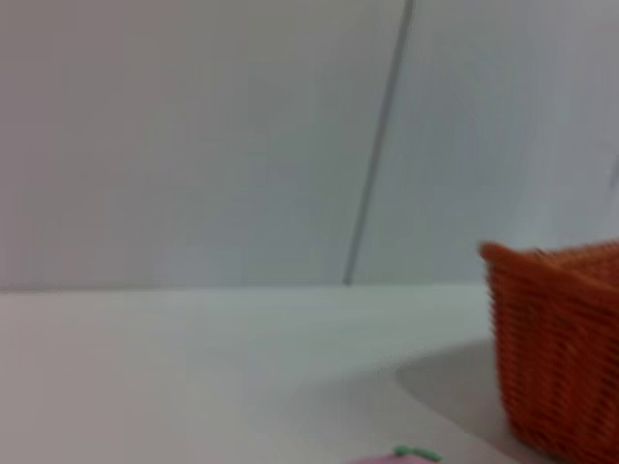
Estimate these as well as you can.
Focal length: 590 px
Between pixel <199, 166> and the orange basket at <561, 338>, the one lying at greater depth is pixel <199, 166>.
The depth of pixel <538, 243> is 763mm.
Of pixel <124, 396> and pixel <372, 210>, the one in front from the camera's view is pixel <124, 396>.
